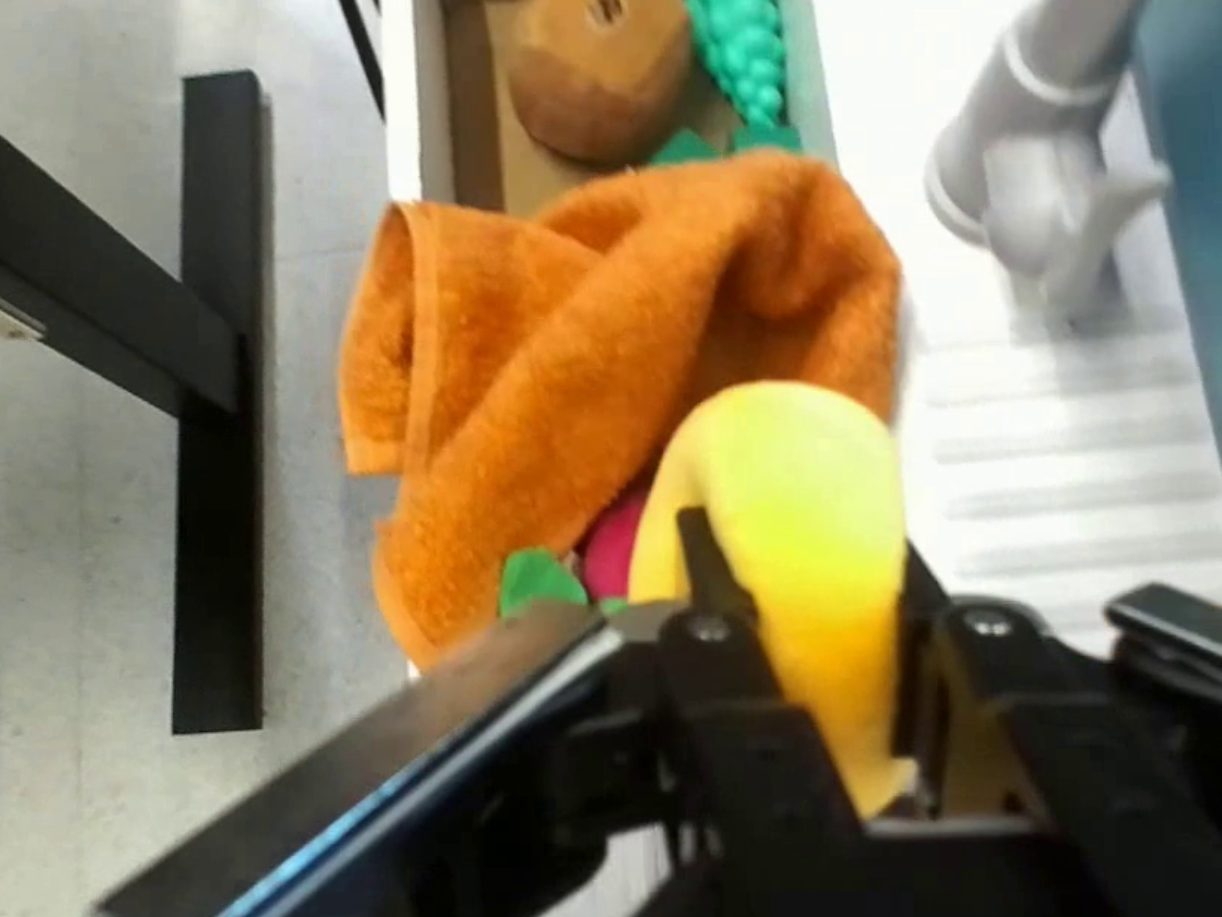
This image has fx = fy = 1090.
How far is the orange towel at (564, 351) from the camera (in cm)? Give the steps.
Real span ≈ 18.9 cm
Edge pixels: (350, 469), (853, 194)
Span in the image = sqrt((853 - 350)^2 + (469 - 194)^2) = 573 px
Distance = focal length * real span / span in the image = 1090 * 18.9 / 573 = 36.0 cm
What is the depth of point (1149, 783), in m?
0.09
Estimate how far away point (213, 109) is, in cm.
110.3
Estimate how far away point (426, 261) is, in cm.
35.7
